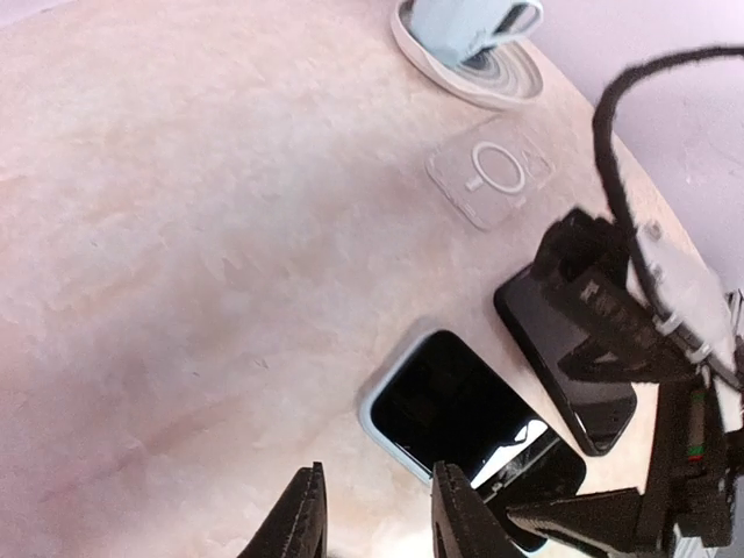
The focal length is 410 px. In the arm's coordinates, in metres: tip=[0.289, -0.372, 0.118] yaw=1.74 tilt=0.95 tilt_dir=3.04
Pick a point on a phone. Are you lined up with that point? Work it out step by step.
Phone: at (598, 412)
Where the gripper would land if lowered vertically: (300, 473)
Gap right in the picture ≈ 0.213 m
Gap up in the picture ≈ 0.026 m
Picture right, in the arm's axes = (cos(yaw), sin(yaw)) = (cos(1.74), sin(1.74)) = (-0.168, 0.986)
Picture up, in the arm's axes = (-sin(yaw), cos(yaw)) = (-0.986, -0.168)
Move = gap right * picture right + gap up * picture up = 0.213 * (-0.168, 0.986) + 0.026 * (-0.986, -0.168) = (-0.061, 0.206) m
Target = tip + move = (0.289, -0.372) + (-0.061, 0.206) = (0.228, -0.166) m
Length of the move = sqrt((-0.061)^2 + 0.206^2) = 0.215 m
Lined up (within 0.02 m)? 0.215 >= 0.02, so no
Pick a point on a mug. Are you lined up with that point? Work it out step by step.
Mug: at (453, 29)
Where the gripper would land if lowered vertically: (300, 473)
Gap right in the picture ≈ 0.100 m
Gap up in the picture ≈ 0.340 m
Picture right, in the arm's axes = (cos(yaw), sin(yaw)) = (cos(1.74), sin(1.74)) = (-0.168, 0.986)
Picture up, in the arm's axes = (-sin(yaw), cos(yaw)) = (-0.986, -0.168)
Move = gap right * picture right + gap up * picture up = 0.100 * (-0.168, 0.986) + 0.340 * (-0.986, -0.168) = (-0.352, 0.041) m
Target = tip + move = (0.289, -0.372) + (-0.352, 0.041) = (-0.063, -0.331) m
Length of the move = sqrt((-0.352)^2 + 0.041^2) = 0.354 m
Lined up (within 0.02 m)? 0.354 >= 0.02, so no
